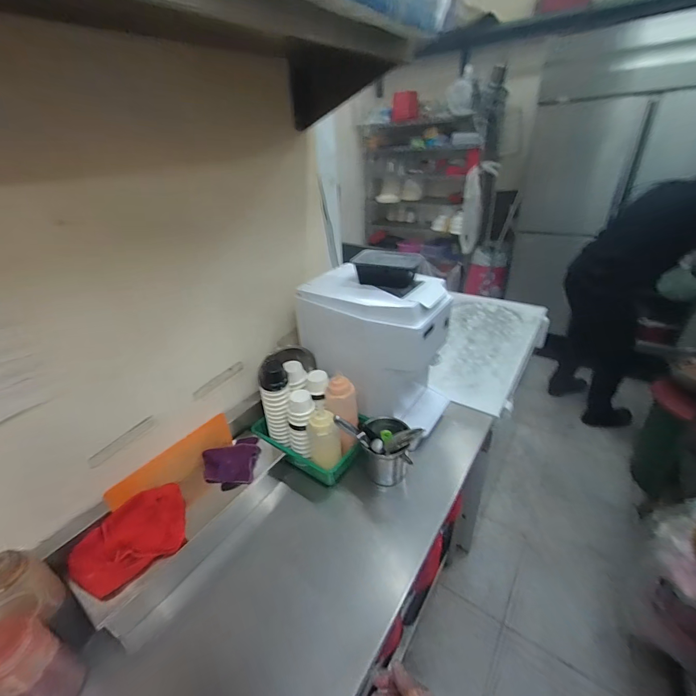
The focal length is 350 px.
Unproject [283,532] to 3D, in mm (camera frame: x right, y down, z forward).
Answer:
(-158, 451, 853)

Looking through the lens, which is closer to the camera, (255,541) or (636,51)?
(255,541)

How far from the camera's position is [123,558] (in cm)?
67.0

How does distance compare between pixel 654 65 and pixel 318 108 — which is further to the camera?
pixel 654 65

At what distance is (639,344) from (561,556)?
4.648ft

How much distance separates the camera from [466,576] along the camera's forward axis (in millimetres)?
1409

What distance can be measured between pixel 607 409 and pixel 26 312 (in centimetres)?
284.9

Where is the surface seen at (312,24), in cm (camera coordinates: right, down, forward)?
(-5.8, -52.2, 56.3)

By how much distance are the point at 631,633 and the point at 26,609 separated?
64.48 inches

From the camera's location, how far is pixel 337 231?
140.8cm

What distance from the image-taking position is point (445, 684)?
1.21 metres

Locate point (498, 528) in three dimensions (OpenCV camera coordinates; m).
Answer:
(0.650, 0.779, 1.507)

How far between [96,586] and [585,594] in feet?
4.96

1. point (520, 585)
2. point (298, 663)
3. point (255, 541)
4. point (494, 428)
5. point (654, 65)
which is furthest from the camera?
point (654, 65)

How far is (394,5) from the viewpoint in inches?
22.86

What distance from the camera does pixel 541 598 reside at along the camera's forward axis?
4.244 feet

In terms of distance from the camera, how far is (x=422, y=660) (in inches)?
48.55

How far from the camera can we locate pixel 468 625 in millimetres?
1323

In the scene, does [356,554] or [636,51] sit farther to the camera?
[636,51]

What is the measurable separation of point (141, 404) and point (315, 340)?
0.46 metres

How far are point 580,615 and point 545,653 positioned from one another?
0.590 ft

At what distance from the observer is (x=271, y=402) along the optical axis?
916 mm

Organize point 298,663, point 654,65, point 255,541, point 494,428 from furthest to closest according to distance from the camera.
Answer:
1. point 654,65
2. point 494,428
3. point 255,541
4. point 298,663
